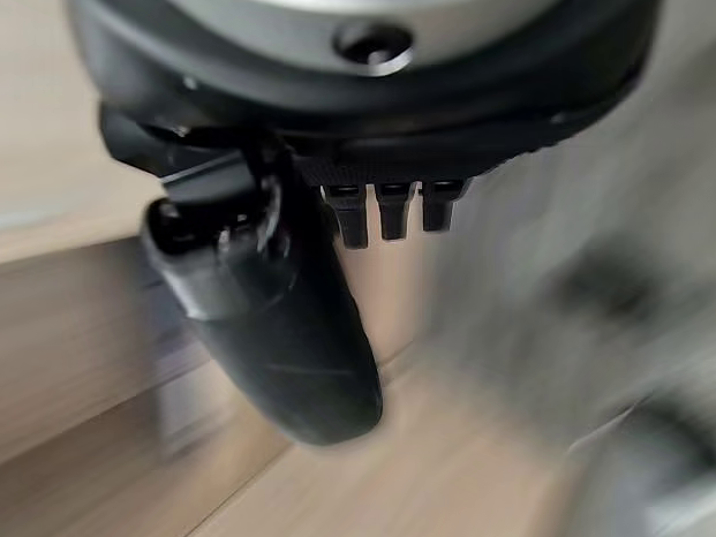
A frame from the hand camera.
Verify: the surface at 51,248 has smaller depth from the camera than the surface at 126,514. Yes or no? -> yes
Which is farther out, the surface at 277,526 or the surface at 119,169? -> the surface at 277,526
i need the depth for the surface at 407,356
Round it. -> 0.75 metres
